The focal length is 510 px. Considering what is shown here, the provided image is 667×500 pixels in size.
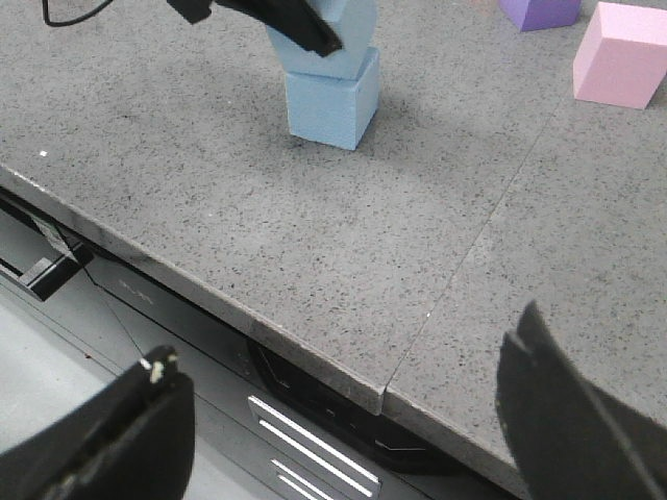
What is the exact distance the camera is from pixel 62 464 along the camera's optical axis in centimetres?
7.1

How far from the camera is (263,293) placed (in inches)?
13.54

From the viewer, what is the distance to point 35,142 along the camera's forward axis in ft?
1.44

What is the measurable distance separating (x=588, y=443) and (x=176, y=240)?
13.10 inches

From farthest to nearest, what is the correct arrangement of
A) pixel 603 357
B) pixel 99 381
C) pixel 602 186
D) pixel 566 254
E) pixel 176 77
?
pixel 99 381, pixel 176 77, pixel 602 186, pixel 566 254, pixel 603 357

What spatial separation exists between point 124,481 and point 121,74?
0.49 m

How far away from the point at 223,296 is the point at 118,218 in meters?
0.11

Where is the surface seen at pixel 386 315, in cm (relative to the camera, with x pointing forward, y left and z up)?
(33.2, -3.6, -5.0)

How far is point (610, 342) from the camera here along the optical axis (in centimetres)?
31.9

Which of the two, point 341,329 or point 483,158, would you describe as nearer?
point 341,329

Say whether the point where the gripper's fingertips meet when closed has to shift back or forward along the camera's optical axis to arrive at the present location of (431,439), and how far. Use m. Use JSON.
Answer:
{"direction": "forward", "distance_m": 0.193}

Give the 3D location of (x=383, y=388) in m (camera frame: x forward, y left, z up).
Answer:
(0.303, -0.031, -0.088)

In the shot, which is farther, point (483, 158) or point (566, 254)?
point (483, 158)

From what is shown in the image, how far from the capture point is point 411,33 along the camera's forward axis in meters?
0.54

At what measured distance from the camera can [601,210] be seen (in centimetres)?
38.6

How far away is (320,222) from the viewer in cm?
38.2

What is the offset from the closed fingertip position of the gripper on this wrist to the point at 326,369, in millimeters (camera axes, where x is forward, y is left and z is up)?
(206, 5, -51)

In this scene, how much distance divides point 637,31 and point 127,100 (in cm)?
44.2

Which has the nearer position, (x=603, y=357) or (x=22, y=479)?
(x=22, y=479)

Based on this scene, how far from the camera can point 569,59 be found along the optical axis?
1.667ft

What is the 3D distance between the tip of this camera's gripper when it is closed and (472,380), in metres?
0.21

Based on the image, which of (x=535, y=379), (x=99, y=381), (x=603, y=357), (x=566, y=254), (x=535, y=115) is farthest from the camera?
(x=99, y=381)

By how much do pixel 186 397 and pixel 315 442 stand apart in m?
0.47

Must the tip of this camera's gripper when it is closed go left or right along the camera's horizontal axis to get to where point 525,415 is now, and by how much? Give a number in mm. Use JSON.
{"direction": "right", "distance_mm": 35}

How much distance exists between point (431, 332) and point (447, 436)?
61mm

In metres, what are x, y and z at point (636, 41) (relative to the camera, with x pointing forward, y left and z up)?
(0.416, -0.246, 0.159)

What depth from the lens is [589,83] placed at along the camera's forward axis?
1.491 ft
